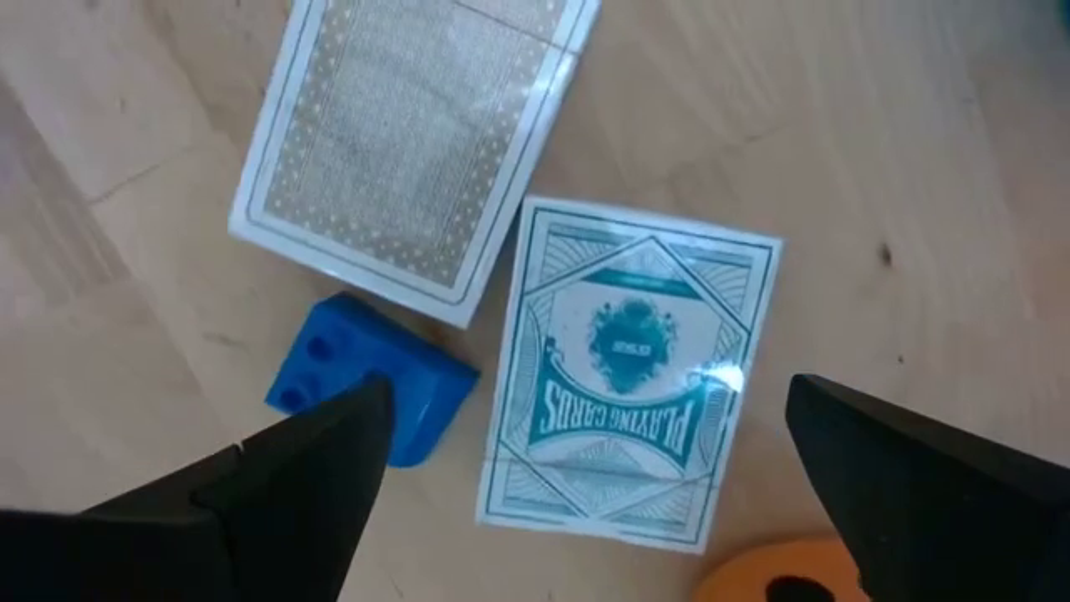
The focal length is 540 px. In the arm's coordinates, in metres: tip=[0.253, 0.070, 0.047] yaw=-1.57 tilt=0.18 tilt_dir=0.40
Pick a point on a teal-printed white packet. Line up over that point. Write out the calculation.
Teal-printed white packet: at (627, 393)
Going straight down, the gripper lands at: (587, 353)
Offset right in the image ≈ 0.010 m
Offset up in the image ≈ -0.010 m
Image right, in the arm's axes = (cos(yaw), sin(yaw)) = (cos(-1.57), sin(-1.57)) = (0.001, -1.000)
Image up, in the arm's axes = (-sin(yaw), cos(yaw)) = (1.000, 0.001)
Move = offset right × image right + offset up × image up = 0.010 × (0.001, -1.000) + (-0.010) × (1.000, 0.001) = (-0.010, -0.010) m
Target = tip + move = (0.253, 0.070) + (-0.010, -0.010) = (0.243, 0.060) m
Length of the move = √((-0.010)² + (-0.010)²) = 0.014 m
Lined up to begin with (within 0.02 m)? 0.014 < 0.02, so yes
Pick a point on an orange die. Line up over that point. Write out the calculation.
Orange die: at (786, 576)
Going straight down, the gripper lands at: (587, 353)
Offset right in the image ≈ 0.058 m
Offset up in the image ≈ -0.065 m
Image right, in the arm's axes = (cos(yaw), sin(yaw)) = (cos(-1.57), sin(-1.57)) = (0.001, -1.000)
Image up, in the arm's axes = (-sin(yaw), cos(yaw)) = (1.000, 0.001)
Move = offset right × image right + offset up × image up = 0.058 × (0.001, -1.000) + (-0.065) × (1.000, 0.001) = (-0.065, -0.058) m
Target = tip + move = (0.253, 0.070) + (-0.065, -0.058) = (0.188, 0.012) m
Length of the move = √((-0.065)² + (-0.058)²) = 0.087 m
Lined up to begin with (within 0.02 m)? 0.087 ≥ 0.02, so no
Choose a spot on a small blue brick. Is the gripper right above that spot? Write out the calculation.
Small blue brick: at (427, 392)
Going straight down, the gripper lands at: (587, 353)
Offset right in the image ≈ -0.043 m
Offset up in the image ≈ -0.012 m
Image right, in the arm's axes = (cos(yaw), sin(yaw)) = (cos(-1.57), sin(-1.57)) = (0.001, -1.000)
Image up, in the arm's axes = (-sin(yaw), cos(yaw)) = (1.000, 0.001)
Move = offset right × image right + offset up × image up = -0.043 × (0.001, -1.000) + (-0.012) × (1.000, 0.001) = (-0.012, 0.043) m
Target = tip + move = (0.253, 0.070) + (-0.012, 0.043) = (0.241, 0.113) m
Length of the move = √((-0.012)² + 0.043²) = 0.045 m
Lined up (within 0.02 m)? 0.045 ≥ 0.02, so no
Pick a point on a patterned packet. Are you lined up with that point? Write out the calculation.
Patterned packet: at (410, 142)
Going straight down, the gripper lands at: (587, 353)
Offset right in the image ≈ -0.044 m
Offset up in the image ≈ 0.052 m
Image right, in the arm's axes = (cos(yaw), sin(yaw)) = (cos(-1.57), sin(-1.57)) = (0.001, -1.000)
Image up, in the arm's axes = (-sin(yaw), cos(yaw)) = (1.000, 0.001)
Move = offset right × image right + offset up × image up = -0.044 × (0.001, -1.000) + 0.052 × (1.000, 0.001) = (0.052, 0.044) m
Target = tip + move = (0.253, 0.070) + (0.052, 0.044) = (0.305, 0.114) m
Length of the move = √(0.052² + 0.044²) = 0.068 m
Lined up (within 0.02 m)? 0.068 ≥ 0.02, so no
